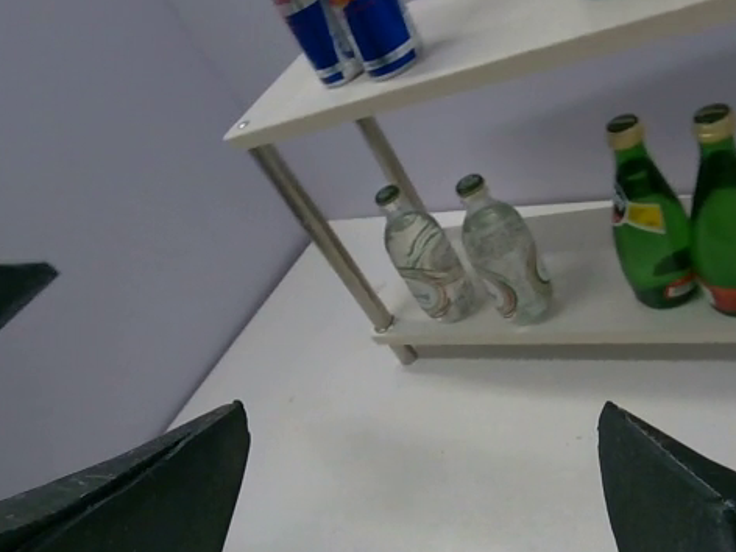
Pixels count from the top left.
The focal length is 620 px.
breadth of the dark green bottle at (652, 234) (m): 0.06
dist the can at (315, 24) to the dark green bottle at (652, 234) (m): 0.32
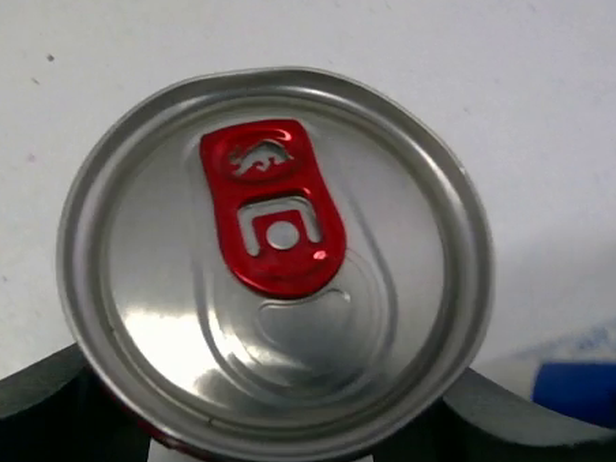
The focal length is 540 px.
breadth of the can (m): 0.07
